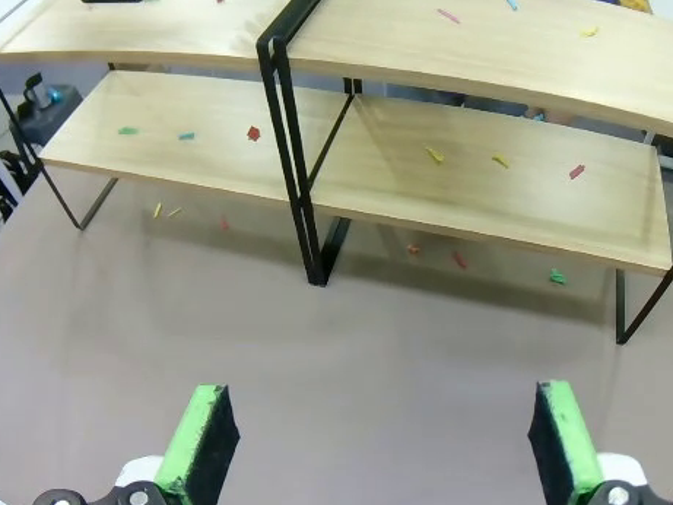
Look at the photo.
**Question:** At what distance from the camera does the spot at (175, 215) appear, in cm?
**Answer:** 78.0

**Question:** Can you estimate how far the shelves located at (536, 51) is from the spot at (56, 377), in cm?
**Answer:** 68.5

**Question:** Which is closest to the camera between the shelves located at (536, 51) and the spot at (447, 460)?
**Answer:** shelves located at (536, 51)

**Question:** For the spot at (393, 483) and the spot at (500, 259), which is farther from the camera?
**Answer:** spot at (500, 259)

